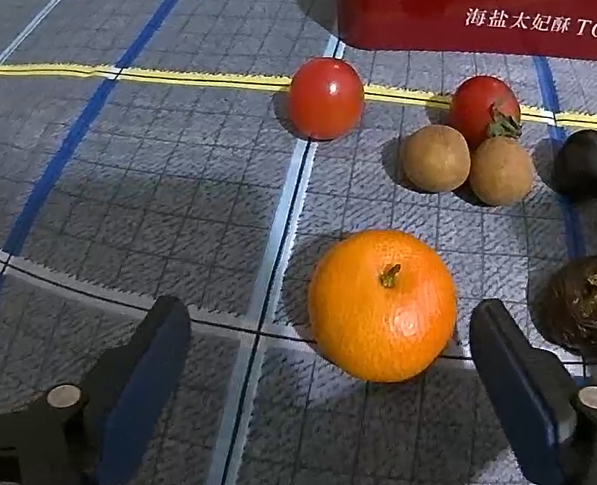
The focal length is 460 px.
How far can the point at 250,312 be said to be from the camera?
0.142 meters

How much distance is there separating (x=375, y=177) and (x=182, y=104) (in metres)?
0.091

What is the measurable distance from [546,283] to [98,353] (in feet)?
0.488

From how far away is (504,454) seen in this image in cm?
11.3

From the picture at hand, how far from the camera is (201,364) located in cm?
13.5

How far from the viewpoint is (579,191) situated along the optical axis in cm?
14.6

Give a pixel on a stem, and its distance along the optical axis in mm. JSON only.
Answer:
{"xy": [391, 276], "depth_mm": 110}

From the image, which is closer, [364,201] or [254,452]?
[254,452]

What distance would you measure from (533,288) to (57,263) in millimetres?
168

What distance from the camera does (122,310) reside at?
5.69 inches

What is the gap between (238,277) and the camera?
0.487ft

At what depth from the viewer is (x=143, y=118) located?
18.8cm

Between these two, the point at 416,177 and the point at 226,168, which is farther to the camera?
the point at 226,168

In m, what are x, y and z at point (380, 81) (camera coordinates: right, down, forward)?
(0.036, -0.070, 0.190)

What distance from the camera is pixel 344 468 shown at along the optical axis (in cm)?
11.7

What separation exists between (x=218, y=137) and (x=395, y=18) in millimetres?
95

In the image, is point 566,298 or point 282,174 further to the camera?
point 282,174

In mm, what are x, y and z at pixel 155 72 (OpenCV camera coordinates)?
(-70, -80, 203)
